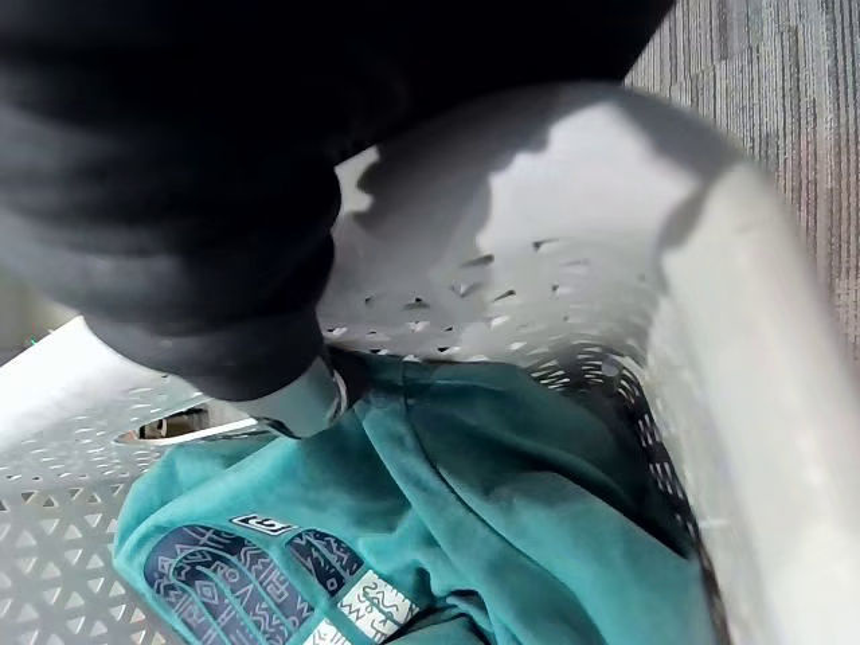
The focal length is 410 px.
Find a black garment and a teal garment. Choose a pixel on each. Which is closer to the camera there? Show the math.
Black garment: pixel (178, 133), depth ≈ 3.6 cm
Teal garment: pixel (476, 507), depth ≈ 12.8 cm
Depths: 3.6 < 12.8
Closer to the camera: black garment
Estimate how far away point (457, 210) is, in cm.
6.5
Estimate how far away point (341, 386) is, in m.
0.106
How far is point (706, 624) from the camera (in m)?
0.123
